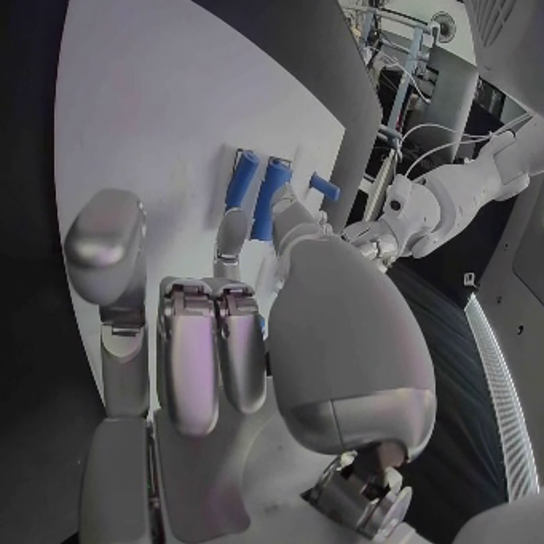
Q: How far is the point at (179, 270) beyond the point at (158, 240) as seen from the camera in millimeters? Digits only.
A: 30
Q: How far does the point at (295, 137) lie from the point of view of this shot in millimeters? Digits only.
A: 224
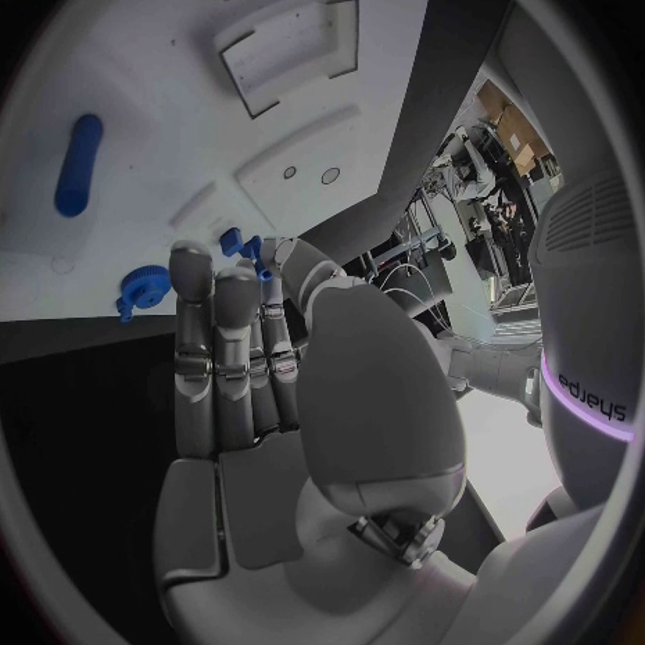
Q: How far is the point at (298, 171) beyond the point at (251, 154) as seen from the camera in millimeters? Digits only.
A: 36
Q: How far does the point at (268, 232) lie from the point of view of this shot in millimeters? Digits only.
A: 224
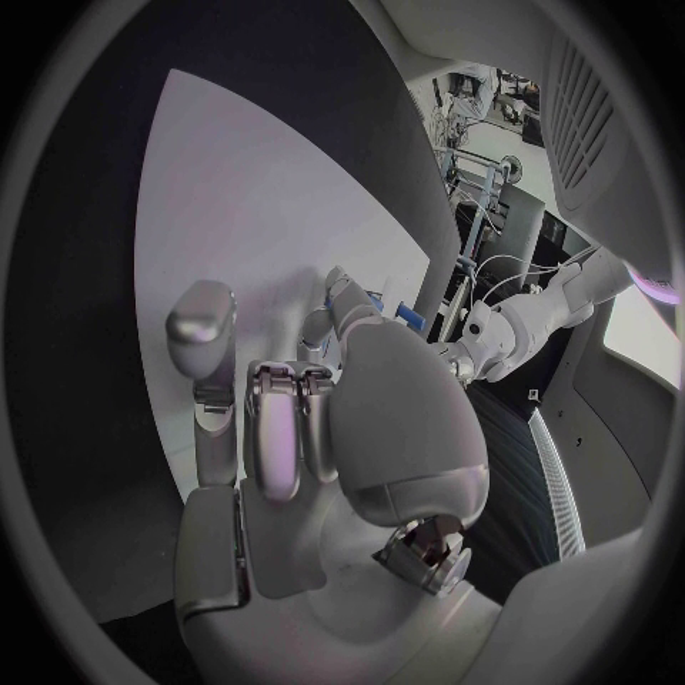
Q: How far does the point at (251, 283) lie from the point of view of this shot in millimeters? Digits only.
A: 105
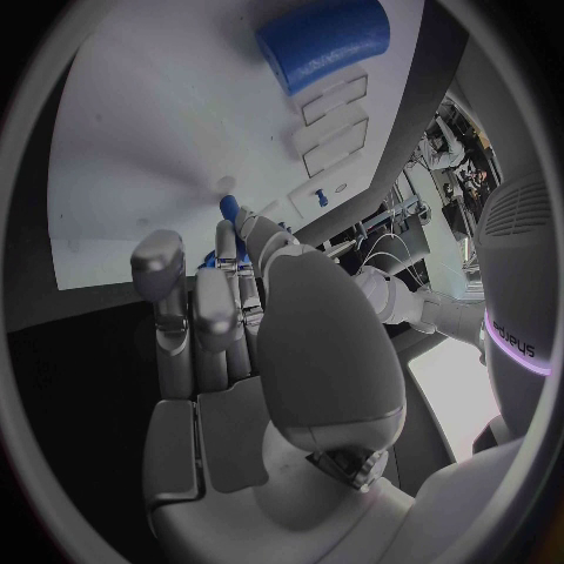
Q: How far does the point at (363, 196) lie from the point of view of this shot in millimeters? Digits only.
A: 348
